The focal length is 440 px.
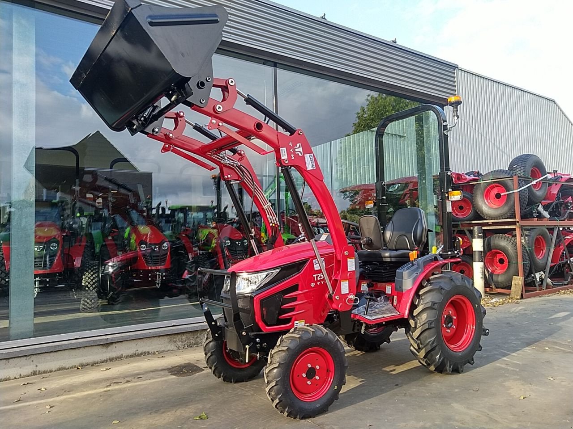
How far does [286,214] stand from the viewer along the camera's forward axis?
7.37 m

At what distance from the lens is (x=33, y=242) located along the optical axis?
5.35 meters

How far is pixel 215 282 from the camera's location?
653 cm

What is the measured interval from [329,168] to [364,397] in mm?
5145

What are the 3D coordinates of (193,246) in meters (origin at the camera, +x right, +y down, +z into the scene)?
(-1.50, 0.52, 7.12)

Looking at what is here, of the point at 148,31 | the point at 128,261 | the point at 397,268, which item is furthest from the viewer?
the point at 128,261

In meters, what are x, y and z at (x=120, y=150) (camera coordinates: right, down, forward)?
(-2.43, -0.94, 6.50)

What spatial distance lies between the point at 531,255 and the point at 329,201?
22.7 ft

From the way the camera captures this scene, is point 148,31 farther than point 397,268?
No

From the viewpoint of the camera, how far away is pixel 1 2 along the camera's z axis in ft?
17.0

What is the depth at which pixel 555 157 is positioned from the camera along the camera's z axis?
16.3m

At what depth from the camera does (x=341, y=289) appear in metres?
3.84

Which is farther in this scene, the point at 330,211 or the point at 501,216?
the point at 501,216

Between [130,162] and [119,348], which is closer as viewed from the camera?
[119,348]

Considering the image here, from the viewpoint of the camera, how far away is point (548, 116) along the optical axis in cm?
1581

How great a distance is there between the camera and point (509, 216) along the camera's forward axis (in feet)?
28.7

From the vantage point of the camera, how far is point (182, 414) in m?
3.59

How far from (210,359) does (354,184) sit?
534 cm

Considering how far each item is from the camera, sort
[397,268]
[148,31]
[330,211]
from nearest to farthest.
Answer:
[148,31] < [330,211] < [397,268]

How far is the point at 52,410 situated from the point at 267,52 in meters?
5.60

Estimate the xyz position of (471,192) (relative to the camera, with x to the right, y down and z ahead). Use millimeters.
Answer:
(4026, -472, 9664)

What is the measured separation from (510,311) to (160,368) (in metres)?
5.76

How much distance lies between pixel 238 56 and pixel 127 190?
267cm
